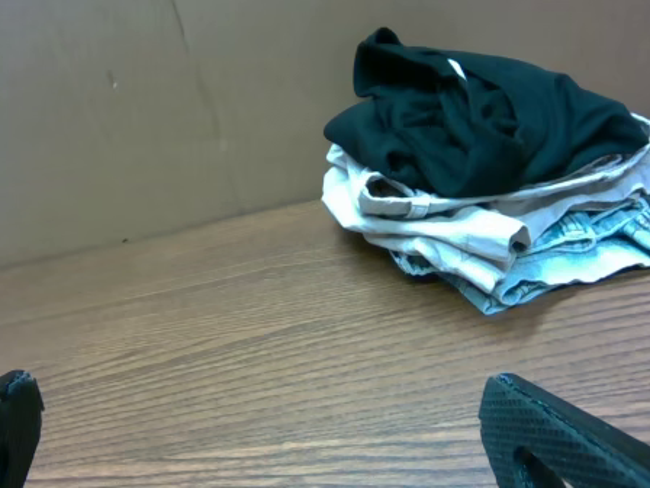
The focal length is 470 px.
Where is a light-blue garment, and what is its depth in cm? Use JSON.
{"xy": [643, 234], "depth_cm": 34.4}
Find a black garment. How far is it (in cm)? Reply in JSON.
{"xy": [485, 134], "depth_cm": 33.9}
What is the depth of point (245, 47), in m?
0.532
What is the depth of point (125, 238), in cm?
68.2
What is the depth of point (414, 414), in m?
0.296
